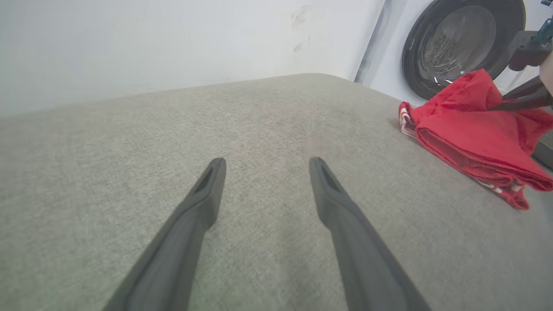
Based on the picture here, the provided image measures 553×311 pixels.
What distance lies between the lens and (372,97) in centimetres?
45.2

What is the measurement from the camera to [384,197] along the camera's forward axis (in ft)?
0.637

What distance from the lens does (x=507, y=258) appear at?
167 mm

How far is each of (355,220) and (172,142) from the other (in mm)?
186

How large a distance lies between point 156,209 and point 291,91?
30.3 centimetres

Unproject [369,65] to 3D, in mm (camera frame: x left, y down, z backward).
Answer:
(-476, -419, -1083)

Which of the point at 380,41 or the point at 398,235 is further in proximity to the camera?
the point at 380,41

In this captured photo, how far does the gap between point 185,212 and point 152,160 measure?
12.9 centimetres

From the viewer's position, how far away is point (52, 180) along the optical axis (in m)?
0.143

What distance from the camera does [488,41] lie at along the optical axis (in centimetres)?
78.1

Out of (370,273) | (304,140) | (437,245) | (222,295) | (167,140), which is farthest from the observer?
(304,140)

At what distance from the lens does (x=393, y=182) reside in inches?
8.44

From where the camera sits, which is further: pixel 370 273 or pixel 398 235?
pixel 398 235

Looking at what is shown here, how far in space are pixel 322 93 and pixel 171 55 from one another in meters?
0.339

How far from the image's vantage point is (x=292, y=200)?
0.169 m

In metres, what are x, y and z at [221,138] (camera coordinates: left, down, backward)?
(0.058, -0.010, -0.223)

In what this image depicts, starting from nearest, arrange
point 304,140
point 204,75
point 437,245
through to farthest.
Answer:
point 437,245, point 304,140, point 204,75

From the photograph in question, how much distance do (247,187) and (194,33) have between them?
44.5 centimetres

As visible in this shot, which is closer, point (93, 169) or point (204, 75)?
point (93, 169)

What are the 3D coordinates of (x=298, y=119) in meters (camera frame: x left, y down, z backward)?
(-0.030, -0.038, -0.290)

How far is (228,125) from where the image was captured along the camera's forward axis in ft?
0.805

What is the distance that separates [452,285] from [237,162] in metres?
0.188

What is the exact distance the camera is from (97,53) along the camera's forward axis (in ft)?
1.218
